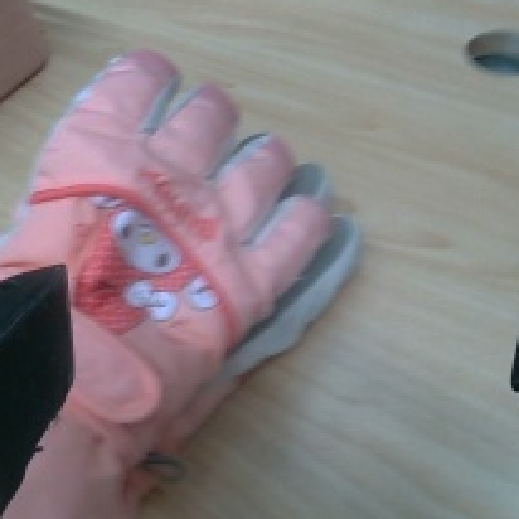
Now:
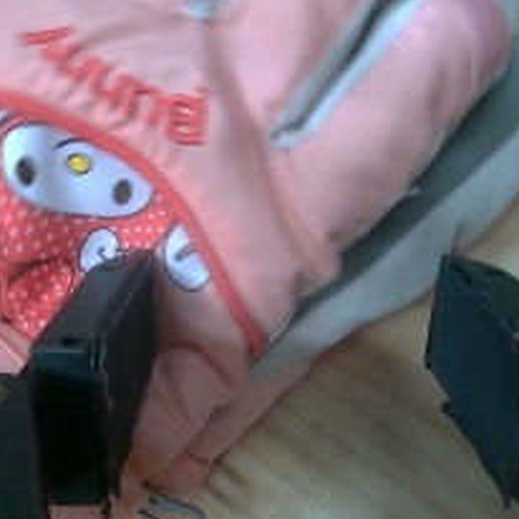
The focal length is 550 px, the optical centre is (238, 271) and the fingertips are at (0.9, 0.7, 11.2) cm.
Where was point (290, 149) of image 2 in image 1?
[251, 251]
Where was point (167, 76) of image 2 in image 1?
[199, 208]
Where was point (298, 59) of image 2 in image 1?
[251, 212]
